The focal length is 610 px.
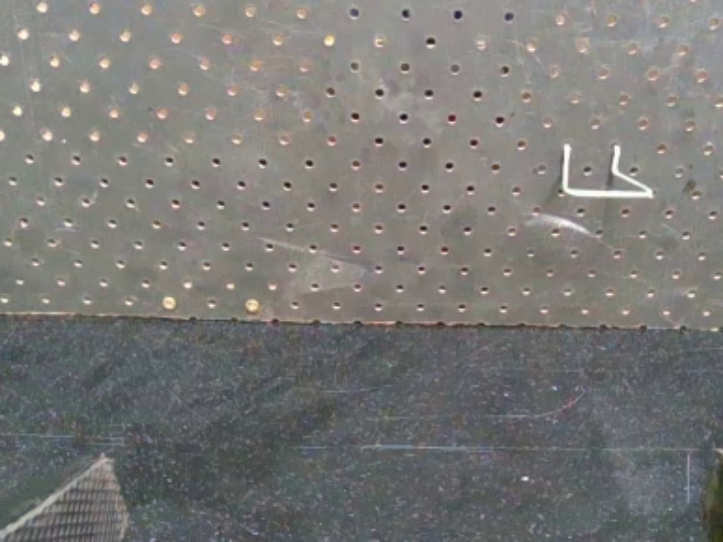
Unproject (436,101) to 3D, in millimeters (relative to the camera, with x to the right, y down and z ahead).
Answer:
(40, -90, 319)

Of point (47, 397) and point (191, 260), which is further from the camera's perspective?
point (191, 260)

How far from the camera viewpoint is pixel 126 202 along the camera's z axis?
35.8 cm

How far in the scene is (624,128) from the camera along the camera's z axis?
12.54 inches

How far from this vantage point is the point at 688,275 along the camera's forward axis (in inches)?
14.03

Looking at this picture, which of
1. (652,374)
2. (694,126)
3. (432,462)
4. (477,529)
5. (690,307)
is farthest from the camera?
(690,307)

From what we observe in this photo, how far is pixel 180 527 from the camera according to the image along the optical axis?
0.263m

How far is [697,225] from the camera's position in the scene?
1.119 feet

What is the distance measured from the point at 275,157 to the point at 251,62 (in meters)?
0.052

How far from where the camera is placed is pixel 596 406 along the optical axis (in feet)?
1.044

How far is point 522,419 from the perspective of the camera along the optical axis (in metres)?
0.311

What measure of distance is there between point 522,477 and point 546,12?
22.7 cm

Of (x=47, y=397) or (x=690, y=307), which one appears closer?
(x=47, y=397)

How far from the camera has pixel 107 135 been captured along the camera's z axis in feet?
1.114

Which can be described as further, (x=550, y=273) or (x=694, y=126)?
(x=550, y=273)

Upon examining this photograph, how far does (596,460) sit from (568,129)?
0.564ft

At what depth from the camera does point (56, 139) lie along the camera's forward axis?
343 millimetres

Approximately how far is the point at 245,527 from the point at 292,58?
22.5 centimetres

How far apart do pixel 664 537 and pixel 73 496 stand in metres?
0.248

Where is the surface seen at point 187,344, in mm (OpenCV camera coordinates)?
(-104, 44, 371)

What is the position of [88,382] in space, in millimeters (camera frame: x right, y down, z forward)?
(-151, 62, 345)

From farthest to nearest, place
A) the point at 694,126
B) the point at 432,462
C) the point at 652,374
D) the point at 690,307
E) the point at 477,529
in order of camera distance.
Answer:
the point at 690,307 > the point at 652,374 > the point at 694,126 > the point at 432,462 > the point at 477,529

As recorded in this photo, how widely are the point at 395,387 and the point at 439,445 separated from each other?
0.047 m
